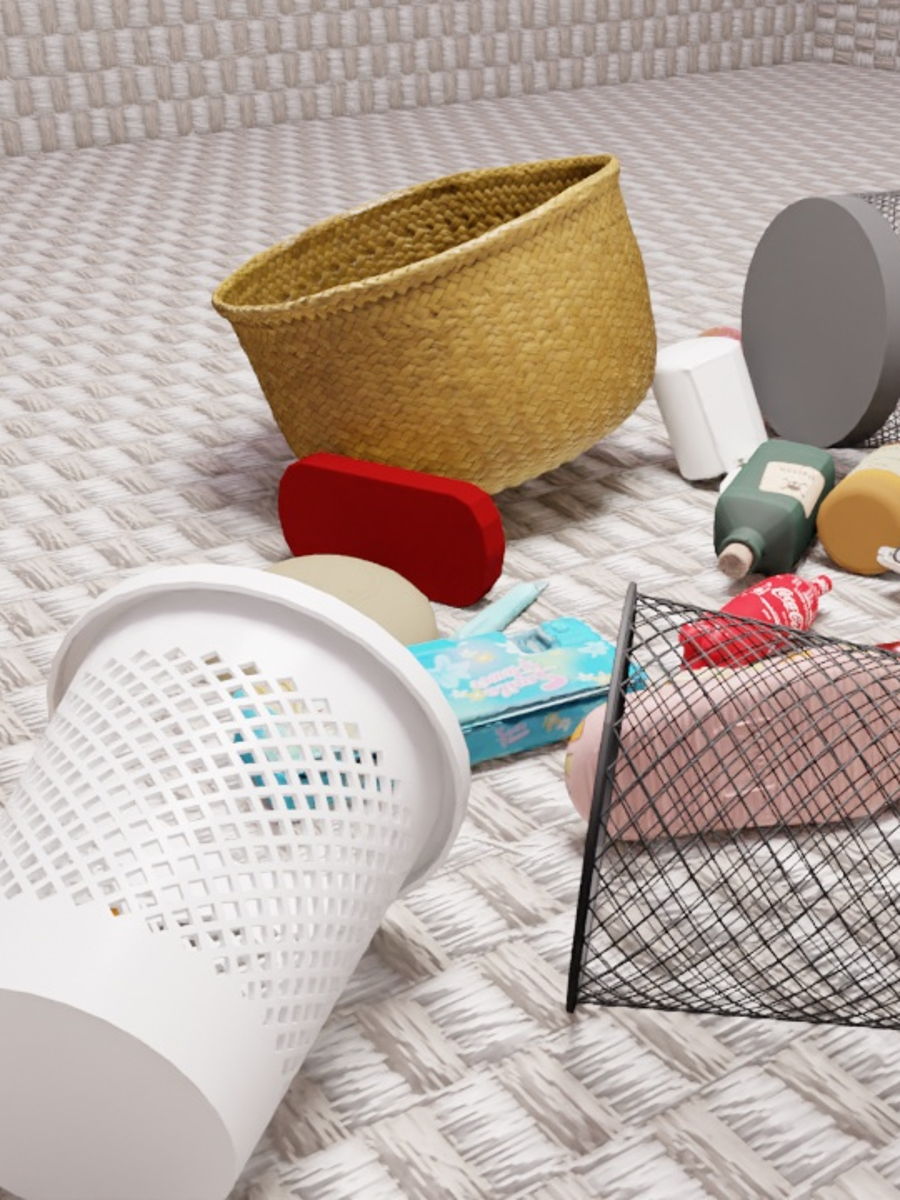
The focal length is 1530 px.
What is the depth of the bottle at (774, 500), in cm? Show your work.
Edge pixels: (774, 438), (774, 574)
True span: about 9.5 cm
Apparent span = 574 - 438 = 136 px
Distance = focal length * true span / apparent span = 1530 * 9.5 / 136 = 106.9 cm
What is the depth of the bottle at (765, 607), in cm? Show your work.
Edge pixels: (684, 664), (832, 582)
True span: about 10.6 cm
Apparent span = sqrt((832 - 684)^2 + (664 - 582)^2) = 169 px
Distance = focal length * true span / apparent span = 1530 * 10.6 / 169 = 96.0 cm
